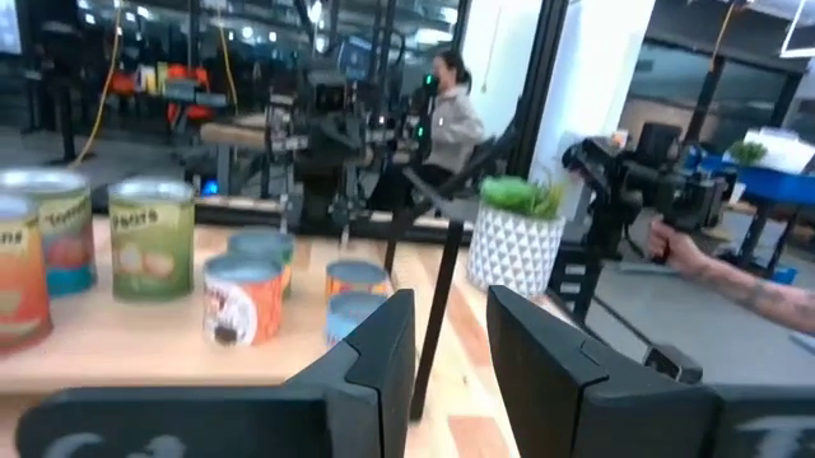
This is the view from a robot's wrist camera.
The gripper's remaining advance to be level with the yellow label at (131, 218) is 8.9 inches.
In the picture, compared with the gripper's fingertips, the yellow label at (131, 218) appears higher.
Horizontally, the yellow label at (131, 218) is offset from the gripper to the left.
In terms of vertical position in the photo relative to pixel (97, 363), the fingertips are further up.
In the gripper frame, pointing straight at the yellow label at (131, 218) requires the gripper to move down.
